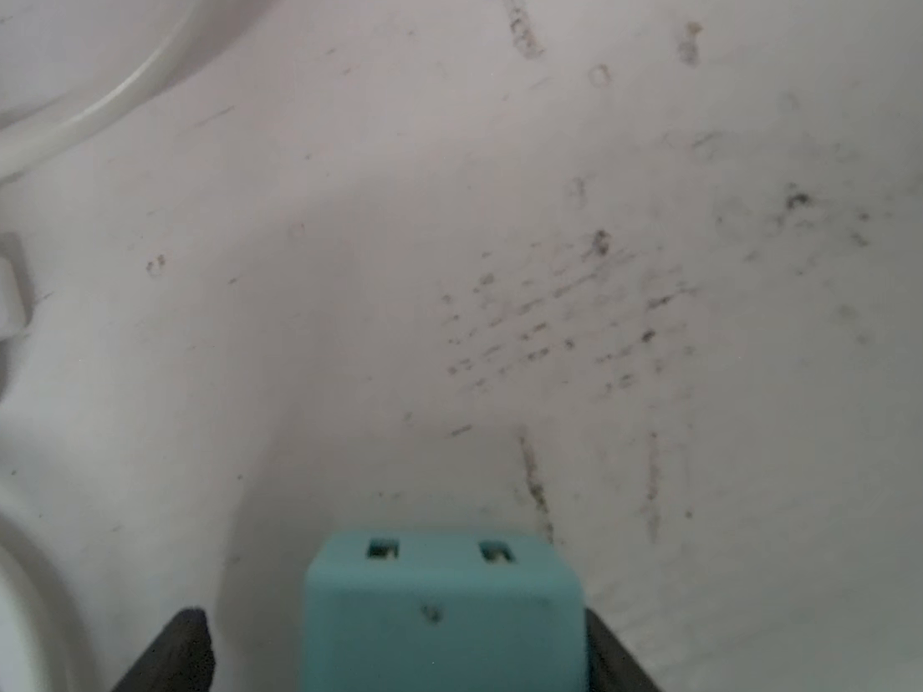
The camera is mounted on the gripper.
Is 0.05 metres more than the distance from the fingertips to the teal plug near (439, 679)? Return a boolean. True
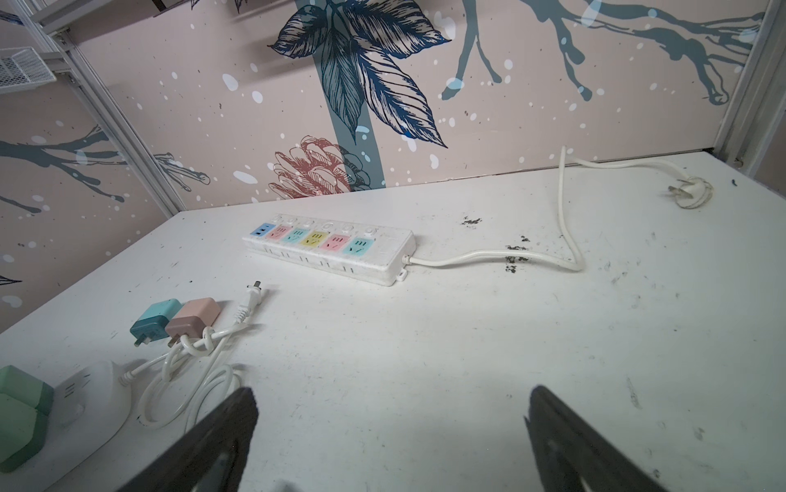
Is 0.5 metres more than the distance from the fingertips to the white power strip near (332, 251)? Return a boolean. True
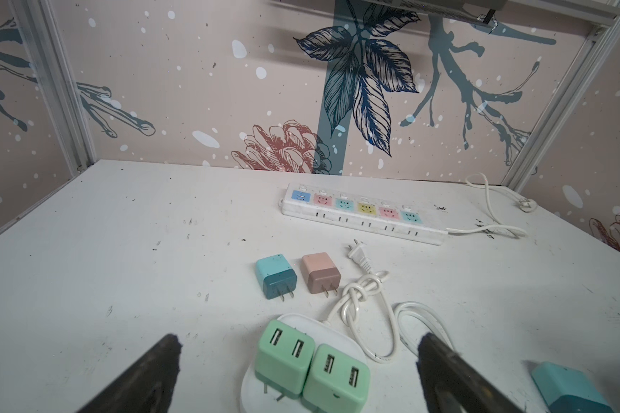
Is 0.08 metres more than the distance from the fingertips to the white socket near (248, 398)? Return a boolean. False
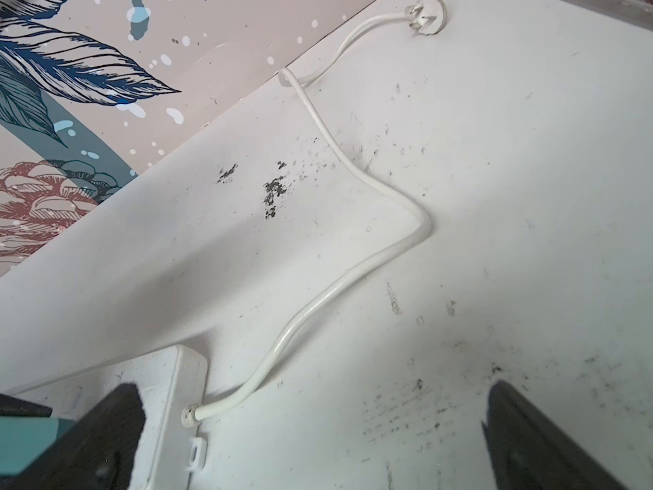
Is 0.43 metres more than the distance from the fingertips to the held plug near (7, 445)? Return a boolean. True
